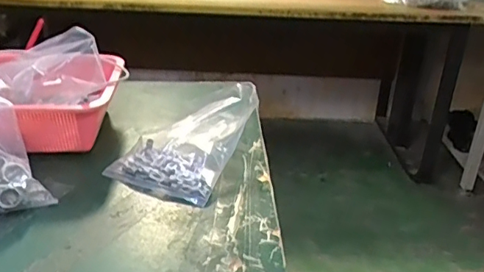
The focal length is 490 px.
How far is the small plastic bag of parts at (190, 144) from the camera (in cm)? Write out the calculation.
Edge pixels: (249, 82), (186, 202)
Physical size ≈ 17.5 cm
Size in pixels = √((249 − 186)² + (202 − 82)²) = 136 px
Distance = focal length × physical size / size in pixels = 490 × 17.5 / 136 = 63.1 cm
